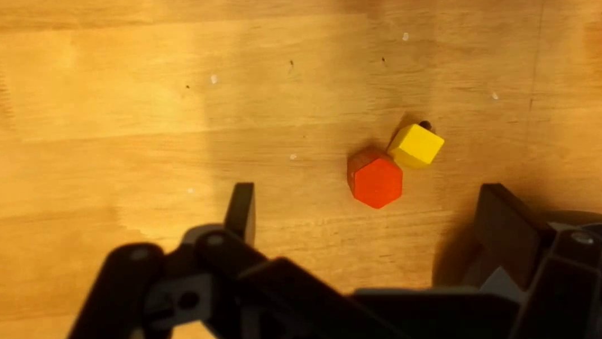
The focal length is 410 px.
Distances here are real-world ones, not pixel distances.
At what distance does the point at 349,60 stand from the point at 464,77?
0.086 m

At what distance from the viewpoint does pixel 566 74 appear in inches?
12.11

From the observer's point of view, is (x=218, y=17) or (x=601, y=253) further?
(x=218, y=17)

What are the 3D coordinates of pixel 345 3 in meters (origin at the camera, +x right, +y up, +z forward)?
(0.031, 0.115, 0.286)

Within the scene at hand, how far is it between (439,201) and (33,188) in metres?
0.320

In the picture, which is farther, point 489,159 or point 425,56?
point 489,159

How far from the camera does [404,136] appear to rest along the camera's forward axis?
297 millimetres

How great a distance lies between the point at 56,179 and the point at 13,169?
3.3cm

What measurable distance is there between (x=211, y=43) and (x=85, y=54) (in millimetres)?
90

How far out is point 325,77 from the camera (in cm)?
30.1

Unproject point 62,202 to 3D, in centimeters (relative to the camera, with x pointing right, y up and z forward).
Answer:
(-18.8, -2.6, 32.2)

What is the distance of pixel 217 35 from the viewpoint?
0.289m

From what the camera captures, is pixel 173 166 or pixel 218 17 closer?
pixel 218 17

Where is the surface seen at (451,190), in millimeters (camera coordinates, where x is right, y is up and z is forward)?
(121, -17, 332)

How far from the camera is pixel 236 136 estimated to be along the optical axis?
1.023ft

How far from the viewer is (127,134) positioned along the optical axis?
308mm

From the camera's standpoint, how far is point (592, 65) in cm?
30.6

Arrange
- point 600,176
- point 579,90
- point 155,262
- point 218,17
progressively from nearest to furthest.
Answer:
point 155,262, point 218,17, point 579,90, point 600,176

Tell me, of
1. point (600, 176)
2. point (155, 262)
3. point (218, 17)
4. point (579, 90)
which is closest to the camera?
point (155, 262)

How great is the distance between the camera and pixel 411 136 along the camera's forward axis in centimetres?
29.7

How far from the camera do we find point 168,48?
0.953 feet

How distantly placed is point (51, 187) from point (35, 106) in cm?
6.3

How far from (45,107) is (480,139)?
328mm
